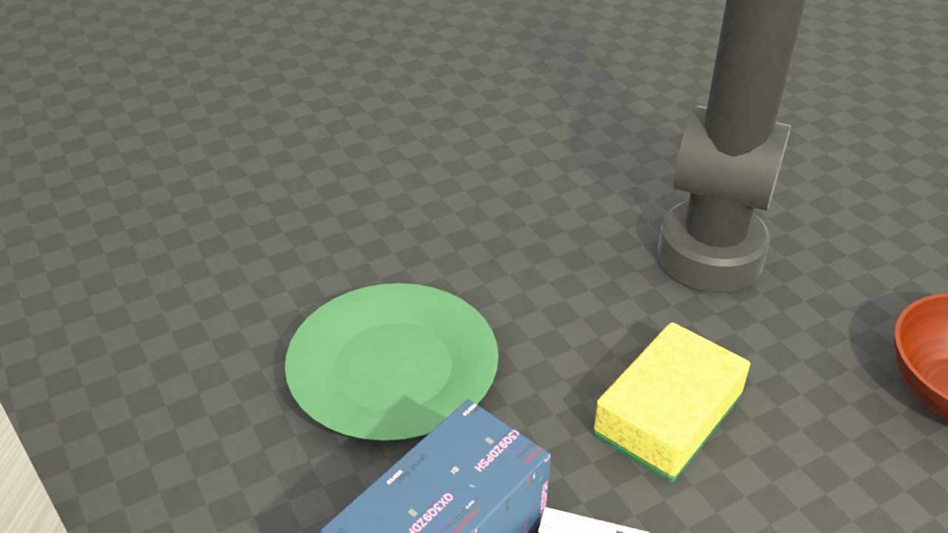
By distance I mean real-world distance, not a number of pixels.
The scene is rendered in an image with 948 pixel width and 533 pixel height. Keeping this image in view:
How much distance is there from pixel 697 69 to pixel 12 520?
774mm

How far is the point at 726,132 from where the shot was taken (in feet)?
2.177

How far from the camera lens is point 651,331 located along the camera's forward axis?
28.03 inches

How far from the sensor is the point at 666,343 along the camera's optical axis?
0.652 metres

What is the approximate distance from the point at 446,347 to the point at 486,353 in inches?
1.34

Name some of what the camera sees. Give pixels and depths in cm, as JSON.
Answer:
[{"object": "sponge", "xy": [670, 400], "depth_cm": 61.3}]

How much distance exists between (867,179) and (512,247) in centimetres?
33.9

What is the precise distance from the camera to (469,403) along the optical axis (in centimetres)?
57.3

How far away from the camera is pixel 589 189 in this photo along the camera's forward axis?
0.845m

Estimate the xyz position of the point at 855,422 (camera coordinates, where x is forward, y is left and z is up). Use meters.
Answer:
(0.646, -0.262, -0.107)

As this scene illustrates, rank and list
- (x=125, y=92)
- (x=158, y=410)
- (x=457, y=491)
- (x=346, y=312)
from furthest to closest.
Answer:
1. (x=125, y=92)
2. (x=346, y=312)
3. (x=158, y=410)
4. (x=457, y=491)

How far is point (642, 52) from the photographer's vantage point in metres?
1.030

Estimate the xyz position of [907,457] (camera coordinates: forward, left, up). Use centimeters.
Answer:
(62.4, -28.8, -12.7)

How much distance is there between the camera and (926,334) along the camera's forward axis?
683mm

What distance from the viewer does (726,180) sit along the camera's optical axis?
681 millimetres

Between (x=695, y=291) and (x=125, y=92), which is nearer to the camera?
(x=695, y=291)

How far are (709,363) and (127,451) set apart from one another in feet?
1.299

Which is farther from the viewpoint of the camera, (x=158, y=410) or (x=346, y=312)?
(x=346, y=312)
